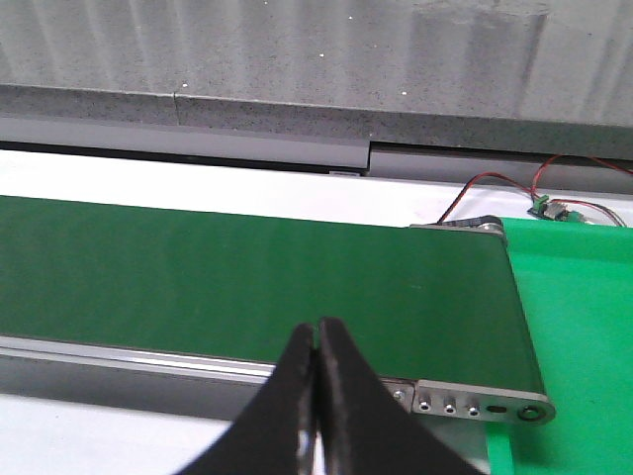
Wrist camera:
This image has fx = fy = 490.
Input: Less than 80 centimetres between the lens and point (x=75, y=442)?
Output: yes
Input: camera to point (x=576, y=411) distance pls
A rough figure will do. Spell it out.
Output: thirty-five centimetres
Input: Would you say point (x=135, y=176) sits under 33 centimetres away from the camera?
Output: no
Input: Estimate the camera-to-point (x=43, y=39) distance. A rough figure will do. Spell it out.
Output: seventy-three centimetres
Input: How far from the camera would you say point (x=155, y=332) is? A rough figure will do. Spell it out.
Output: thirty-three centimetres
